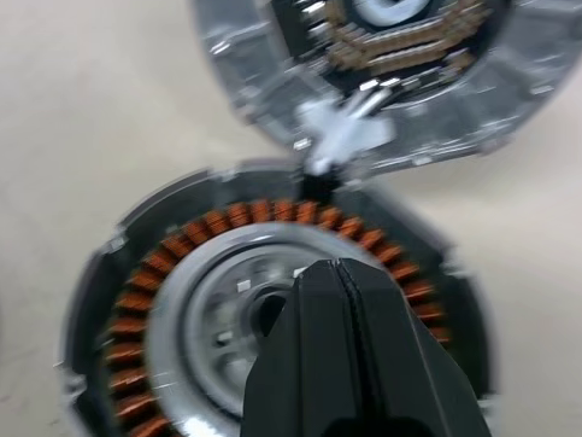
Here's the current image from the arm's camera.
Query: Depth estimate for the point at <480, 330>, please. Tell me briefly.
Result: About 10.8 cm.
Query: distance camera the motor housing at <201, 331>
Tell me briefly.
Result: Its depth is about 10.8 cm.
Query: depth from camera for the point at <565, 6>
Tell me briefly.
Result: Maybe 10.8 cm.
